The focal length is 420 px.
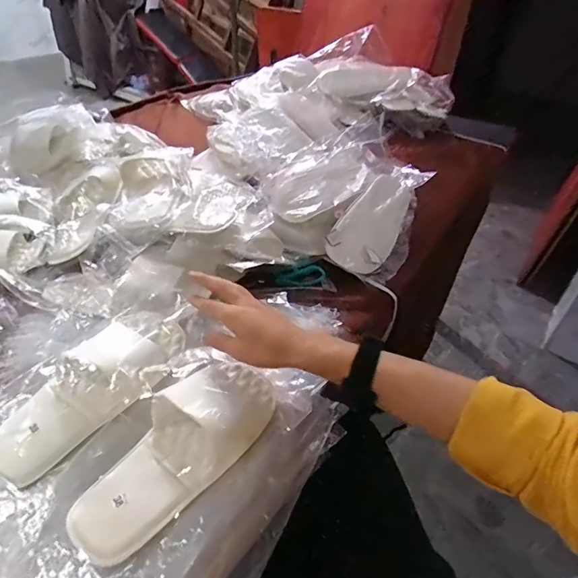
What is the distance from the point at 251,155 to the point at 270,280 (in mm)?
252

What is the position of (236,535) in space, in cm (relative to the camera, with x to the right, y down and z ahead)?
(-4.8, 22.7, 38.6)

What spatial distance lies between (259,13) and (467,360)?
7.237 ft

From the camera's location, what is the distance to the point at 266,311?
448 mm

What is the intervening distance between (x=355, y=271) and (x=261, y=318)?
0.840 feet

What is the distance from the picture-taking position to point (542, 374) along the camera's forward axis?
1701 mm

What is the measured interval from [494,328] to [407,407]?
1.637m

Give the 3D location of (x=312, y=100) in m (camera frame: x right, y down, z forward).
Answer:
(0.064, -0.502, 1.113)

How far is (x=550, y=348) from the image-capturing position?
165.8 centimetres

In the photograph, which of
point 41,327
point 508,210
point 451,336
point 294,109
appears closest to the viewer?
point 41,327

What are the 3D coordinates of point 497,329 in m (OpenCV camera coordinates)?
(0.915, 0.179, 1.832)

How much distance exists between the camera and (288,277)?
2.121 feet

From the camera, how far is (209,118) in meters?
1.112

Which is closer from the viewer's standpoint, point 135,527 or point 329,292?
point 135,527

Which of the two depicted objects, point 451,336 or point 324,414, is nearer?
point 324,414

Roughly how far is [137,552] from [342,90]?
112.9 cm

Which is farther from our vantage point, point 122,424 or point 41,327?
point 41,327

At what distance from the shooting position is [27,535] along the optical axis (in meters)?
0.357

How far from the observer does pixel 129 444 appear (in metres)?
0.418

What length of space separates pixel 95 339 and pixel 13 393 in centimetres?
10.0

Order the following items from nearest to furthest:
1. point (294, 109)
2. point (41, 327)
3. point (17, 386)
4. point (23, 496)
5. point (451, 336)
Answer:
1. point (23, 496)
2. point (17, 386)
3. point (41, 327)
4. point (294, 109)
5. point (451, 336)

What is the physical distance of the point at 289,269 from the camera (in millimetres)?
647

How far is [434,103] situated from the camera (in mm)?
1100
